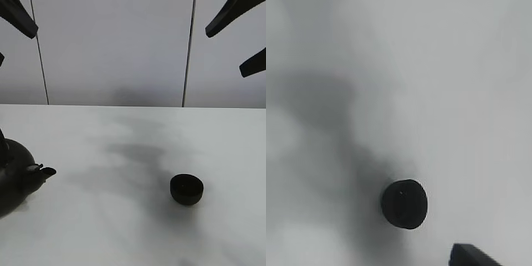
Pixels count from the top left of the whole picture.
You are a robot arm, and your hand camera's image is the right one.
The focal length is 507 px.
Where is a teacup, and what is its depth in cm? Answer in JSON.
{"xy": [404, 203], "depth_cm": 42.1}
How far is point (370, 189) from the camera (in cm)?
42.6
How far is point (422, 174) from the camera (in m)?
0.458
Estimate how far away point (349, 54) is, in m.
0.426
